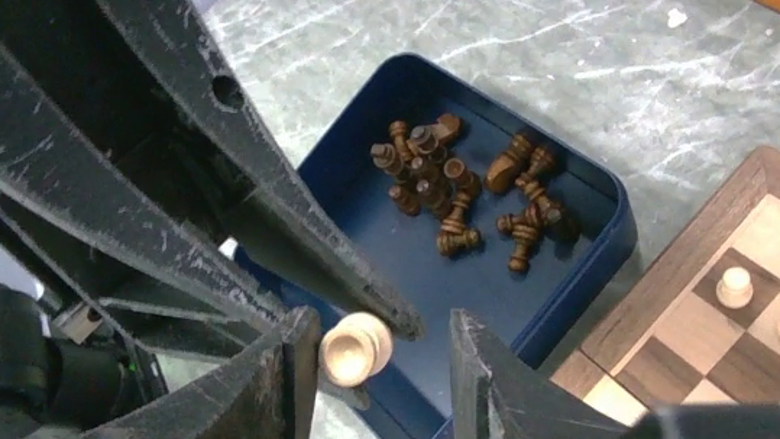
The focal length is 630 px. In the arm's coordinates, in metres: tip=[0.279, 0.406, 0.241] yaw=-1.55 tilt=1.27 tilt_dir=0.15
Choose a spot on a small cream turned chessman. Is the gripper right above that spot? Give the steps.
Small cream turned chessman: pixel (356, 346)
Where the gripper would land: (383, 325)
Error right in the image ≈ -0.005 m
Error up in the image ≈ -0.005 m
Image right, in the arm's axes = (cos(yaw), sin(yaw)) = (cos(-1.55), sin(-1.55)) = (0.021, -1.000)
Image up, in the arm's axes = (-sin(yaw), cos(yaw)) = (1.000, 0.021)
Move = error right * image right + error up * image up = -0.005 * (0.021, -1.000) + (-0.005) * (1.000, 0.021) = (-0.005, 0.005) m
New position = tip + move = (0.279, 0.406) + (-0.005, 0.005) = (0.274, 0.411) m
Distance to move = sqrt((-0.005)^2 + 0.005^2) = 0.007 m
Lined up (within 0.02 m)? 0.007 < 0.02, so yes
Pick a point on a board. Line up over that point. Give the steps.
Board: pixel (675, 349)
Where the gripper would land: (383, 325)
Error right in the image ≈ 0.062 m
Error up in the image ≈ 0.030 m (measured parallel to the ground, though from here the point appears below the landing spot)
Image right, in the arm's axes = (cos(yaw), sin(yaw)) = (cos(-1.55), sin(-1.55)) = (0.021, -1.000)
Image up, in the arm's axes = (-sin(yaw), cos(yaw)) = (1.000, 0.021)
Move = error right * image right + error up * image up = 0.062 * (0.021, -1.000) + 0.030 * (1.000, 0.021) = (0.031, -0.061) m
New position = tip + move = (0.279, 0.406) + (0.031, -0.061) = (0.310, 0.345) m
Distance to move = sqrt(0.031^2 + (-0.061)^2) = 0.068 m
Lined up already (within 0.02 m)? 0.068 >= 0.02, so no
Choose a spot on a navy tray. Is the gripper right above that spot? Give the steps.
Navy tray: pixel (403, 90)
Where the gripper would land: (383, 325)
Error right in the image ≈ -0.080 m (measured parallel to the ground, though from here the point appears right of the landing spot)
Error up in the image ≈ 0.212 m
Image right, in the arm's axes = (cos(yaw), sin(yaw)) = (cos(-1.55), sin(-1.55)) = (0.021, -1.000)
Image up, in the arm's axes = (-sin(yaw), cos(yaw)) = (1.000, 0.021)
Move = error right * image right + error up * image up = -0.080 * (0.021, -1.000) + 0.212 * (1.000, 0.021) = (0.210, 0.084) m
New position = tip + move = (0.279, 0.406) + (0.210, 0.084) = (0.489, 0.490) m
Distance to move = sqrt(0.210^2 + 0.084^2) = 0.226 m
Lined up (within 0.02 m)? 0.226 >= 0.02, so no
